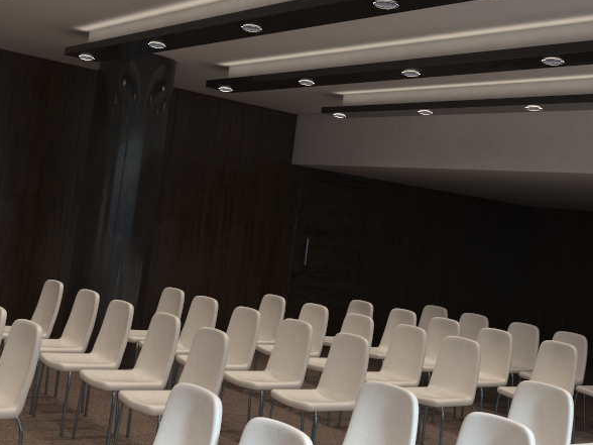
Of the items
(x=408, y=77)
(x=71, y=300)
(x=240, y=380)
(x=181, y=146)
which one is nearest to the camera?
(x=240, y=380)

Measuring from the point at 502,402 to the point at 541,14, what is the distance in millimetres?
5384

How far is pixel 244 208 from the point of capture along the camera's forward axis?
1178cm

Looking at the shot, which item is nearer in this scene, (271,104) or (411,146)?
(411,146)

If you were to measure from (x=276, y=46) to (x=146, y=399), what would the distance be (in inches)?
140

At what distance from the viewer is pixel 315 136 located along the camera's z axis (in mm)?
11910

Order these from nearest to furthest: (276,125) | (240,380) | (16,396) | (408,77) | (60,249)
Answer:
(16,396), (240,380), (408,77), (60,249), (276,125)

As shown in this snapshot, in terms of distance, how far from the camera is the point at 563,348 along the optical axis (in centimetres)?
789

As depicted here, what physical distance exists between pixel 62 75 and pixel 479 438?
7.42 meters

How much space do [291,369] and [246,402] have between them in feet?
4.71

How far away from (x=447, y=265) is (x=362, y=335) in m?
6.66

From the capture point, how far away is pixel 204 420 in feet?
11.8

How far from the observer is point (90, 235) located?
871 centimetres

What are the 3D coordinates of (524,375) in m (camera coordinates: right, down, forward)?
(2.20, 1.47, 8.90)

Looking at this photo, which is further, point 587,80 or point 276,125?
point 276,125

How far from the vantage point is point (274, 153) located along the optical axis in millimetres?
12046

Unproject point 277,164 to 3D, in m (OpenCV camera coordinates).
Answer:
(-0.26, -0.79, 12.09)

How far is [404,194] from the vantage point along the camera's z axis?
13.7 m

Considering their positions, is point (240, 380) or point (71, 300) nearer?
point (240, 380)

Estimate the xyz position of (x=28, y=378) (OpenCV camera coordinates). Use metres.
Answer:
(-1.41, 0.82, 4.67)

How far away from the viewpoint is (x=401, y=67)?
6904 mm

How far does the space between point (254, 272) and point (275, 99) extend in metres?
2.43

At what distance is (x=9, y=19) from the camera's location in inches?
308
